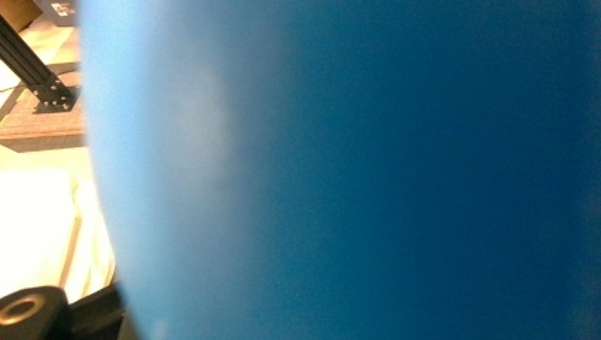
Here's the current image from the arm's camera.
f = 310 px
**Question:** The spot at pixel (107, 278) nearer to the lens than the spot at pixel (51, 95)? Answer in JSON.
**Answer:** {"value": true}

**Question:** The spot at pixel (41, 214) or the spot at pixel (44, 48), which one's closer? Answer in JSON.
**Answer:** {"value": "spot at pixel (41, 214)"}

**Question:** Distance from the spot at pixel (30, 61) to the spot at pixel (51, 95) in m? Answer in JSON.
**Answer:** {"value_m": 0.19}

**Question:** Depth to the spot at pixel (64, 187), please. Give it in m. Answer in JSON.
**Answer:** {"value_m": 0.40}

